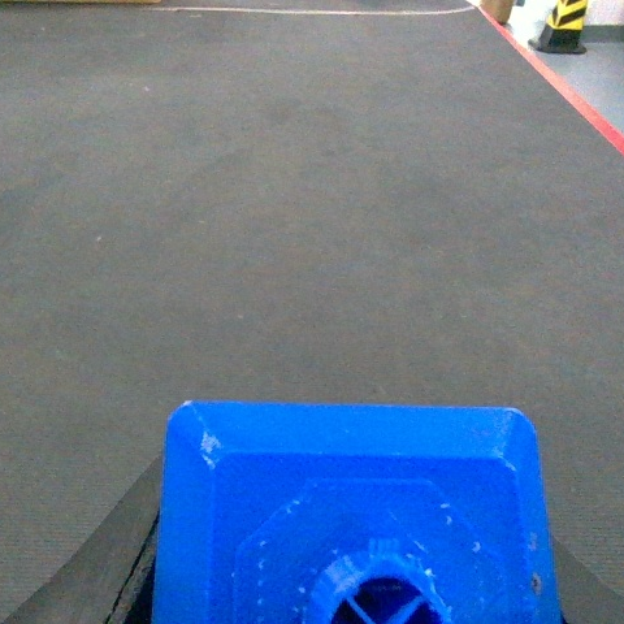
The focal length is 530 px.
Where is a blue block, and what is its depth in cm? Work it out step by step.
Location: (308, 514)
Edge pixels: (160, 513), (545, 513)
Size in the image = 545 - 160 = 385 px
Actual size ~ 4.6 cm
Distance from the camera = focal length * actual size / size in the image = 530 * 4.6 / 385 = 6.3 cm
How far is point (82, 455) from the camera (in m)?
0.339
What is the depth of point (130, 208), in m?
0.568
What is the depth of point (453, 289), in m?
0.468
